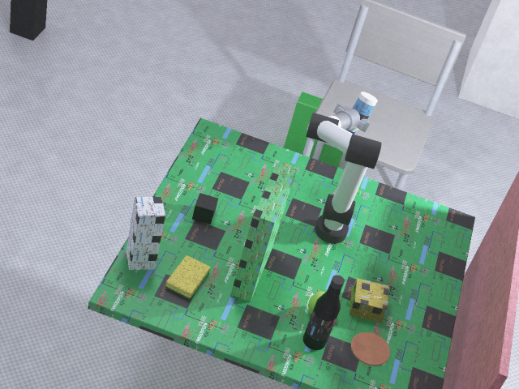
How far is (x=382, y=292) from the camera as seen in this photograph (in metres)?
2.486

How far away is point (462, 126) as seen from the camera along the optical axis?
4687mm

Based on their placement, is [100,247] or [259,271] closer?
[259,271]

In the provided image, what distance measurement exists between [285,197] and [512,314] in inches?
23.57

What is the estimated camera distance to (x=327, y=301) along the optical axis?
226.7 centimetres

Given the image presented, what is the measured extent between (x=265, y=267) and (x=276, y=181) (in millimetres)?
293

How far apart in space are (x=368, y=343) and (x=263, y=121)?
211.5cm

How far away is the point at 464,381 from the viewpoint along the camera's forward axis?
7.902 ft

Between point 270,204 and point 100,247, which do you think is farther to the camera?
point 100,247

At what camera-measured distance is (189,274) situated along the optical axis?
2.431 metres

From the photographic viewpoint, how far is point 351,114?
2.759 meters

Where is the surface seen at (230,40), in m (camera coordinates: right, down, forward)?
(-0.144, -0.771, 4.807)

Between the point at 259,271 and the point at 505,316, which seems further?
the point at 259,271

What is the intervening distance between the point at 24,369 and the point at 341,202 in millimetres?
1298

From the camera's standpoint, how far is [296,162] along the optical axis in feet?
9.441

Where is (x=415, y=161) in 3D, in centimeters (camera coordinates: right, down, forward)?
(59.5, -12.5, 365.2)

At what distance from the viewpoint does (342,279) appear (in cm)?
224.0

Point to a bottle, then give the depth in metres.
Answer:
(323,315), 2.282 metres
